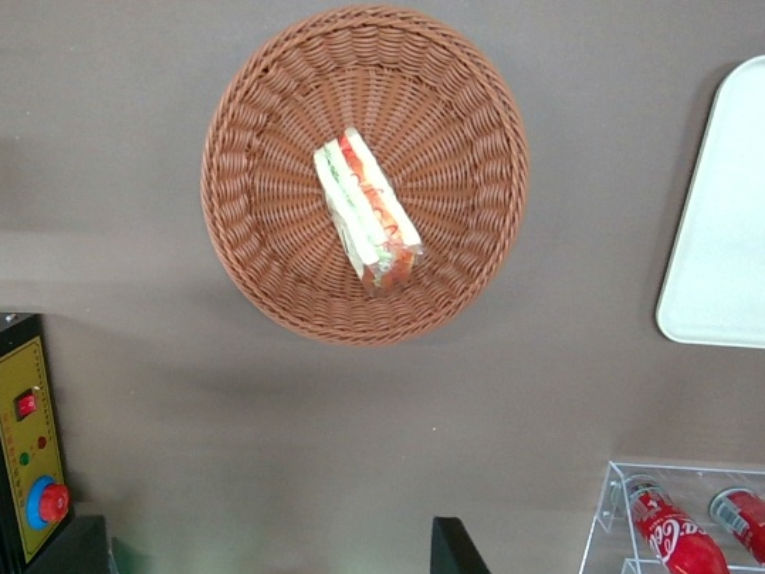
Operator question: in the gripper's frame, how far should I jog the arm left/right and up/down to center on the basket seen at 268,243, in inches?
Left 1.3 inches, then up 3.6 inches.
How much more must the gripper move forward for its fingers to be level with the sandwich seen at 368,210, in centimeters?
31.2 centimeters.
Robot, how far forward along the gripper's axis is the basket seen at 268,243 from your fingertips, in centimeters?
41.7 centimeters.
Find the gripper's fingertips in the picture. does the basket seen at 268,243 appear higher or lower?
Higher.
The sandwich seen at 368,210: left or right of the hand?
Right.
